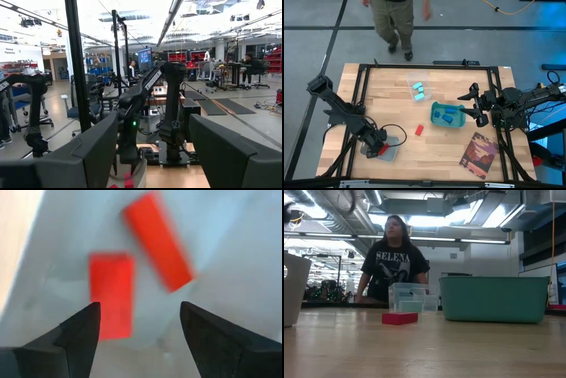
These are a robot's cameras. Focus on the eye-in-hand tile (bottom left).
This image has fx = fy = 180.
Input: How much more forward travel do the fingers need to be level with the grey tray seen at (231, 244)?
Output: About 70 millimetres.
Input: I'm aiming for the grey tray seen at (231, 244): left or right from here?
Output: Right!
